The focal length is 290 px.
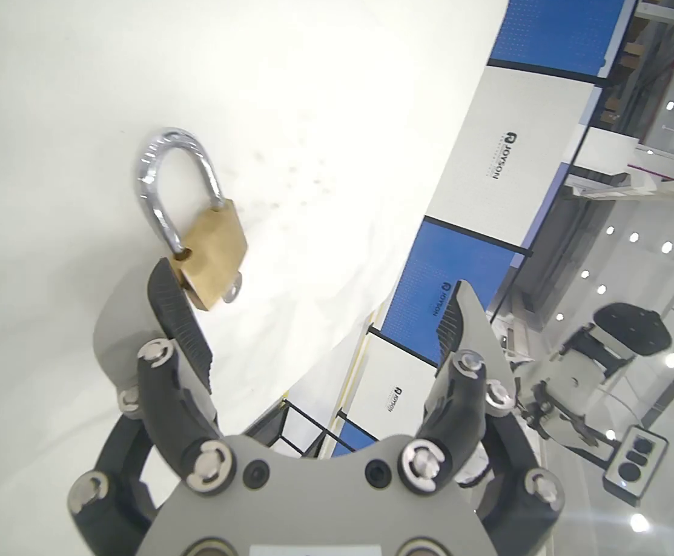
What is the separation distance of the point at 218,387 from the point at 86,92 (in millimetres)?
212

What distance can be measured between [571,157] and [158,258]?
10.435ft

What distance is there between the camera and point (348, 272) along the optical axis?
36.3cm

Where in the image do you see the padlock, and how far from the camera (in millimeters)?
(211, 257), 134 millimeters

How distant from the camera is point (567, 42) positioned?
84.09 inches

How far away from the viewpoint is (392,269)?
595mm

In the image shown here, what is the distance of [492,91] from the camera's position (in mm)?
2504

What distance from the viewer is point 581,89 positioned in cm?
218.7

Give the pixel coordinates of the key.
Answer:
[233, 289]

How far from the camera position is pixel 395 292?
11.432ft

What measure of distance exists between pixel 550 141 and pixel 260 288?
309.7cm

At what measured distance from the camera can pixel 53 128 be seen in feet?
0.250

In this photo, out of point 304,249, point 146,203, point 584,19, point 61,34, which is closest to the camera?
point 61,34

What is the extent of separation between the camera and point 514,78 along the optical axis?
7.850 ft

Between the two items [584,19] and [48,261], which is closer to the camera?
[48,261]

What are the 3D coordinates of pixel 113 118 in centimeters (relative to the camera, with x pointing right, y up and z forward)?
(-7.4, 5.3, 8.8)

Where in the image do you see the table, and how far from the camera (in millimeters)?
[39,76], 68 millimeters

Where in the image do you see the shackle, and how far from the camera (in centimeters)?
(157, 214), 11.2 centimeters

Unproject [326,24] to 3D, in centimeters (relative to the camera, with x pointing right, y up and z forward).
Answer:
(-0.6, 13.5, 14.6)

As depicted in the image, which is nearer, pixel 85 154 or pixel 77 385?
pixel 85 154

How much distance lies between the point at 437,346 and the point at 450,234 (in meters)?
1.291
